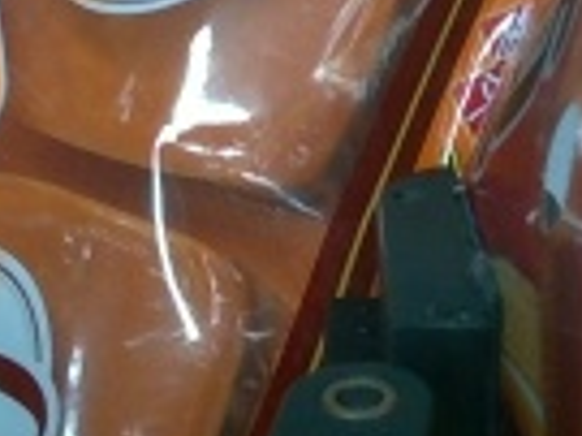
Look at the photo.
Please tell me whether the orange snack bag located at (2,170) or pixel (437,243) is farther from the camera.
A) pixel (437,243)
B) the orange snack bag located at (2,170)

B

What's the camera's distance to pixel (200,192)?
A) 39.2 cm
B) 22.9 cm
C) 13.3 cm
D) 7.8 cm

C

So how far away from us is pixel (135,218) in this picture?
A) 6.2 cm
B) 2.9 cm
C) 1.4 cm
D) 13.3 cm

D

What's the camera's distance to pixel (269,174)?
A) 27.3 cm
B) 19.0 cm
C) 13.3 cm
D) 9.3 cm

C

